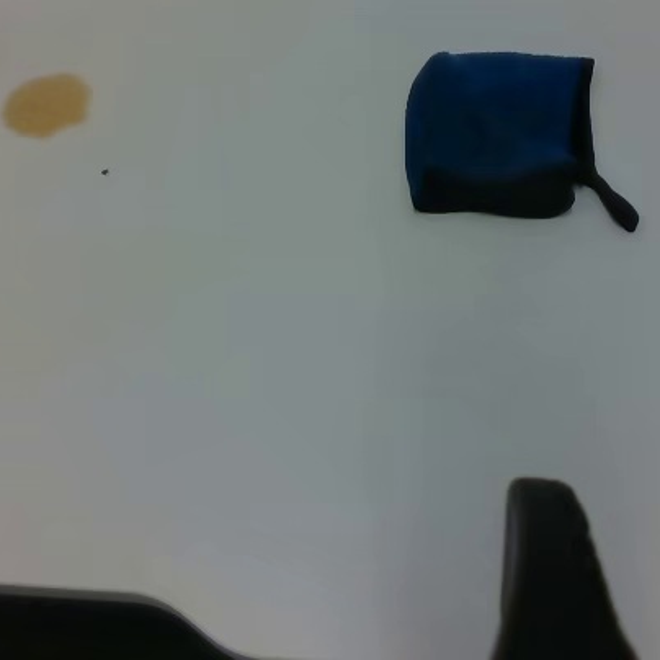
If I poke the stain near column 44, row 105 on its right side, will it slide toward the centre of the photo?
Answer: no
If you counted objects on each side of the photo's vertical midline, which side's count, left or right, would include the stain?
Answer: left
